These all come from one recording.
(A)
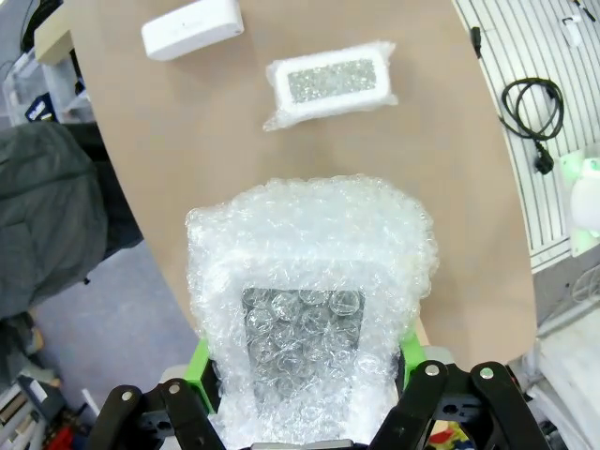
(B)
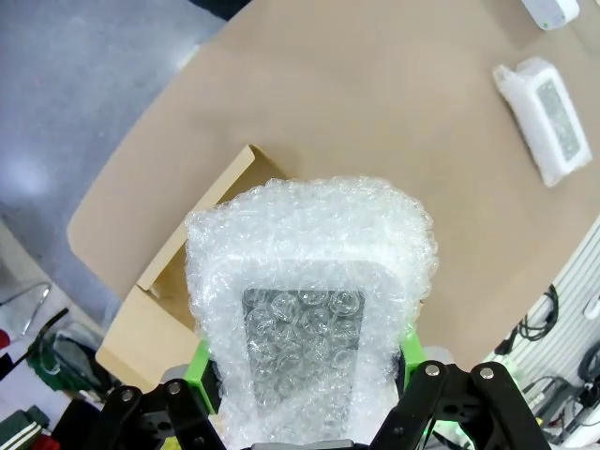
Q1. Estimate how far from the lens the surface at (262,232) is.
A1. About 4 inches

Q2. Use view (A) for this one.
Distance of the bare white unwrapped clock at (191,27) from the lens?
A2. About 15 inches

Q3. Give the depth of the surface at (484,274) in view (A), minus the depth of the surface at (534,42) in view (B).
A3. 6 inches

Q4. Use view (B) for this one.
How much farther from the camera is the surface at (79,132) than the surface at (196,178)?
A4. About 32 inches

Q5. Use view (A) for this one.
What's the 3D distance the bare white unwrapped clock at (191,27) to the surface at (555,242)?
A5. About 32 inches

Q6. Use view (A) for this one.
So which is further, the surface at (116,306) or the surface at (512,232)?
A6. The surface at (116,306)

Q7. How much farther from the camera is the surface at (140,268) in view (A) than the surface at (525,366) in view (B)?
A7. 38 inches

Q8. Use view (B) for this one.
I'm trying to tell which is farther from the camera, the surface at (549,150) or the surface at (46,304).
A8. The surface at (46,304)

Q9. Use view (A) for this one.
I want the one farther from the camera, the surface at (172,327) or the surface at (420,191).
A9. The surface at (172,327)

